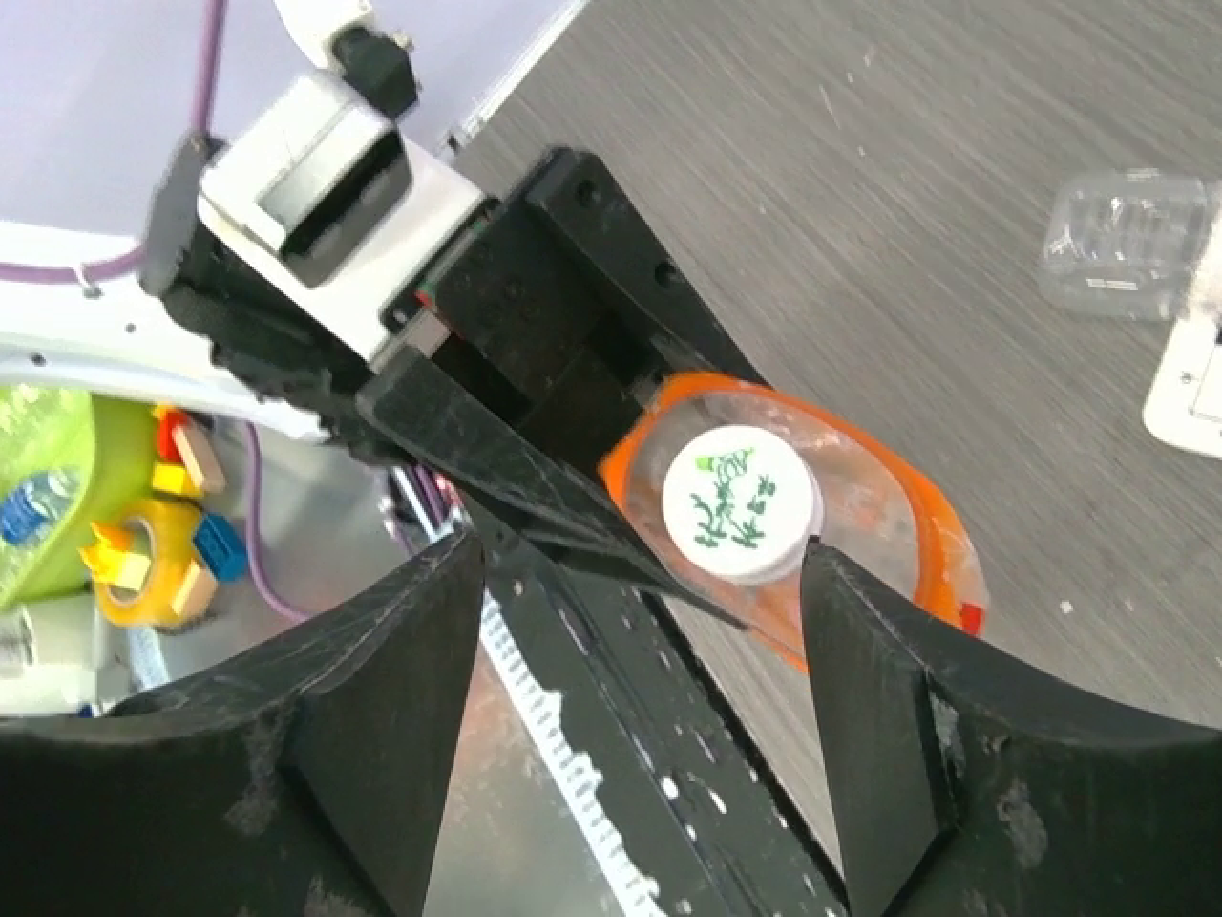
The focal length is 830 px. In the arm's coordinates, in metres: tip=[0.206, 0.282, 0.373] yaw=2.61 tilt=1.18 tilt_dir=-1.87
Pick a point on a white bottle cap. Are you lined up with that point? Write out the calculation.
White bottle cap: pixel (741, 501)
Going straight down, the gripper lands at: (669, 562)
Error right in the picture: about 0.015 m
Error up in the picture: about 0.011 m
Picture right, in the arm's axes = (cos(yaw), sin(yaw)) = (cos(2.61), sin(2.61)) = (-0.862, 0.507)
Picture up, in the arm's axes = (-sin(yaw), cos(yaw)) = (-0.507, -0.862)
Move = error right * picture right + error up * picture up = 0.015 * (-0.862, 0.507) + 0.011 * (-0.507, -0.862) = (-0.019, -0.002) m
Goal = tip + move = (0.206, 0.282) + (-0.019, -0.002) = (0.187, 0.280) m
Distance to move = sqrt((-0.019)^2 + (-0.002)^2) = 0.019 m
Lined up (within 0.02 m)? 0.019 < 0.02, so yes
